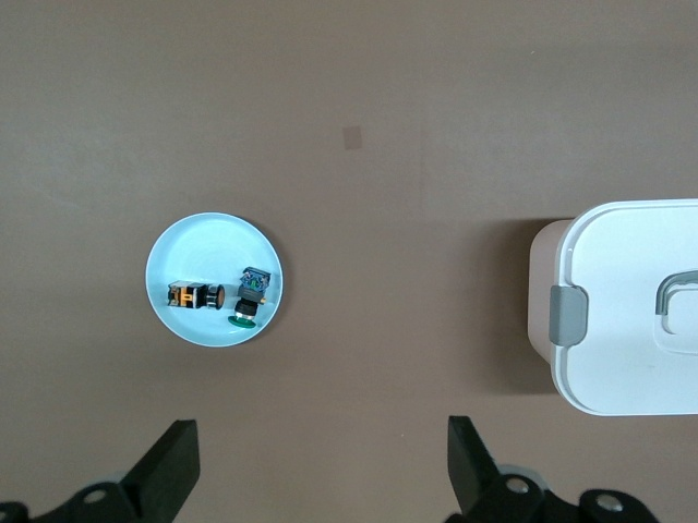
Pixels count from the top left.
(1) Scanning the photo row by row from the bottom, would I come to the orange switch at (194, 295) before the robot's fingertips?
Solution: Nope.
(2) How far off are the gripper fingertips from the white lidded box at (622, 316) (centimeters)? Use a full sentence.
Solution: The distance separating the white lidded box at (622, 316) from the fingertips is 40.5 cm.
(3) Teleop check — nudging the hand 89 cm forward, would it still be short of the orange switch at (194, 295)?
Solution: nope
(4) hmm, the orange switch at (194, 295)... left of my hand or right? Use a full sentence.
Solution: To center on the orange switch at (194, 295), the arm must translate left.
